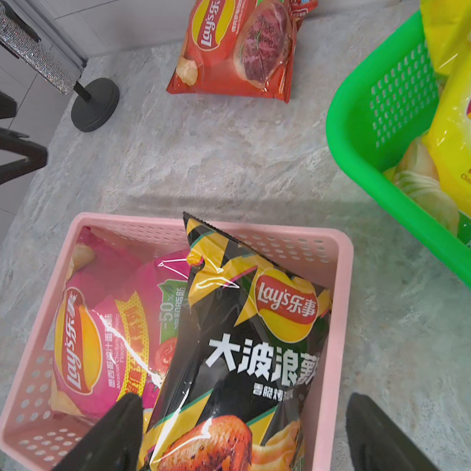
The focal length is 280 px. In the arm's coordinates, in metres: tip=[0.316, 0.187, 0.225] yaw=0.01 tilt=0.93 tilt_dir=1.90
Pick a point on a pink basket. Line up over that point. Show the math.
Pink basket: at (35, 437)
Going straight down, the gripper lands at: (321, 385)
Error right in the image ≈ -0.326 m
Error up in the image ≈ -0.059 m
Image right, in the arm's axes = (cos(yaw), sin(yaw)) = (cos(0.01), sin(0.01)) = (1.000, 0.010)
Image up, in the arm's axes = (-sin(yaw), cos(yaw)) = (-0.010, 1.000)
Move = error right × image right + error up × image up = -0.326 × (1.000, 0.010) + (-0.059) × (-0.010, 1.000) = (-0.325, -0.062) m
New position = tip + move = (0.316, 0.187) + (-0.325, -0.062) = (-0.009, 0.125) m
Distance to move = √((-0.325)² + (-0.062)²) = 0.331 m
Lined up to begin with (within 0.02 m)? 0.331 ≥ 0.02, so no
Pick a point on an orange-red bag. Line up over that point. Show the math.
Orange-red bag: at (235, 59)
Going straight down, the gripper lands at: (321, 385)
Error right in the image ≈ -0.076 m
Error up in the image ≈ 0.368 m
Image right, in the arm's axes = (cos(yaw), sin(yaw)) = (cos(0.01), sin(0.01)) = (1.000, 0.010)
Image up, in the arm's axes = (-sin(yaw), cos(yaw)) = (-0.010, 1.000)
Move = error right × image right + error up × image up = -0.076 × (1.000, 0.010) + 0.368 × (-0.010, 1.000) = (-0.080, 0.367) m
New position = tip + move = (0.316, 0.187) + (-0.080, 0.367) = (0.236, 0.554) m
Distance to move = √((-0.080)² + 0.367²) = 0.376 m
Lined up to begin with (within 0.02 m)? 0.376 ≥ 0.02, so no
